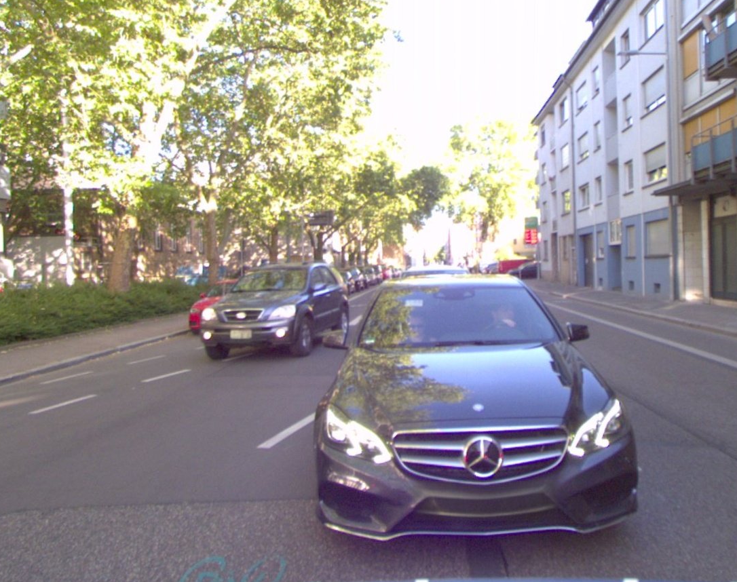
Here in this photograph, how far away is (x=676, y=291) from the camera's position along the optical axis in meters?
20.7

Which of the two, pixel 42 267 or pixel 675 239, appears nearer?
pixel 675 239

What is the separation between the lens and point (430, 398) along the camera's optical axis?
12.0 feet

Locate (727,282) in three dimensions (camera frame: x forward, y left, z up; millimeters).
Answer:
(17202, -10654, 244)

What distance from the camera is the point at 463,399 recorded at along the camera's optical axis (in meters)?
3.57

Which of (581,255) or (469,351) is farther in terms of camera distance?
(581,255)

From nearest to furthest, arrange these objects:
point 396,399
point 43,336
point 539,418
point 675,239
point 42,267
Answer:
point 539,418 → point 396,399 → point 43,336 → point 675,239 → point 42,267

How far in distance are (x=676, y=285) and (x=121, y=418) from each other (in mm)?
19029

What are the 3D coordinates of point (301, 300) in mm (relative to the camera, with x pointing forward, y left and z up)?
(11574, 1133, -167)

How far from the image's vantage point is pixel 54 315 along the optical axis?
15.6m

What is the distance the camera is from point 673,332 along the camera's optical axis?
14.0 metres

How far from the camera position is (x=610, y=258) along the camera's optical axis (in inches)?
1144

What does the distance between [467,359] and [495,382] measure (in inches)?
23.8

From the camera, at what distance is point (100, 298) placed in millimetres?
19224

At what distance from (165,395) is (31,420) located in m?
1.64

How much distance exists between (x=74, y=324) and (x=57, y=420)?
350 inches

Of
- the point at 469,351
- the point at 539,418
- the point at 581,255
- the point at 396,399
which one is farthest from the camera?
the point at 581,255

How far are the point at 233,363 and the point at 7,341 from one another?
17.6ft

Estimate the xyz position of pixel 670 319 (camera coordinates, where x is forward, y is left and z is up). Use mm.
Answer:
(16229, -8378, -765)

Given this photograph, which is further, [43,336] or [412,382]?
[43,336]

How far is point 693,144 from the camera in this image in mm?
19221

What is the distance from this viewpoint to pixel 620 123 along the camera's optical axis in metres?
26.4

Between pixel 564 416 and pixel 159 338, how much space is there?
1469 cm
